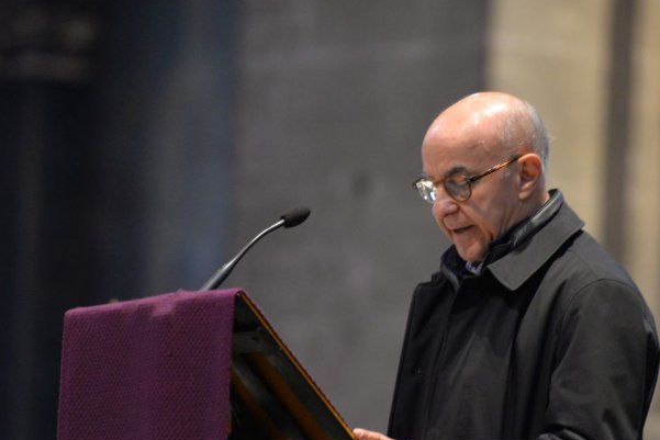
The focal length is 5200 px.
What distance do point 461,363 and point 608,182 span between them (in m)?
11.0

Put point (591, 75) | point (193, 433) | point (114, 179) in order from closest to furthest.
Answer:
point (193, 433) → point (591, 75) → point (114, 179)

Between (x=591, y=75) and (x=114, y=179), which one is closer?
(x=591, y=75)

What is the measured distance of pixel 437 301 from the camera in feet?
26.4

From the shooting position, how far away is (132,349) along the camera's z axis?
299 inches

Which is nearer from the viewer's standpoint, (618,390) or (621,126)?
(618,390)

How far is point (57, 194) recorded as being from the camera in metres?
23.9

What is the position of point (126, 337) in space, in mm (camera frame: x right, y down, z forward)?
(-297, 172, 7603)

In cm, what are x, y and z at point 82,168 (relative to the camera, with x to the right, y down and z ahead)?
(-114, -24, 2397)

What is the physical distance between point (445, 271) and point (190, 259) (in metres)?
14.4

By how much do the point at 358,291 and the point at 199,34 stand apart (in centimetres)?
376

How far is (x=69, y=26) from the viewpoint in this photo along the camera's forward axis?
2377cm

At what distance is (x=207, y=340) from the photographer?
7.25 meters

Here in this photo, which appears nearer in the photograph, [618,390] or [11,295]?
[618,390]

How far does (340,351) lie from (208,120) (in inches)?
139

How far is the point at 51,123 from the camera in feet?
78.3

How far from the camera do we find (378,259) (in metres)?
19.0

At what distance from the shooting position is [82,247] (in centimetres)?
2378

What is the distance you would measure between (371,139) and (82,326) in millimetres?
11460

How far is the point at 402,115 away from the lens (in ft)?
62.5

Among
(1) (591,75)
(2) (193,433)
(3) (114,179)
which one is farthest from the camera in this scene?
(3) (114,179)

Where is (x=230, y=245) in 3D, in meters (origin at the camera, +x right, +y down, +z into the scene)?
(-0.39, 0.10, 20.34)

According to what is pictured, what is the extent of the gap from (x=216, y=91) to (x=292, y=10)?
2.69 meters
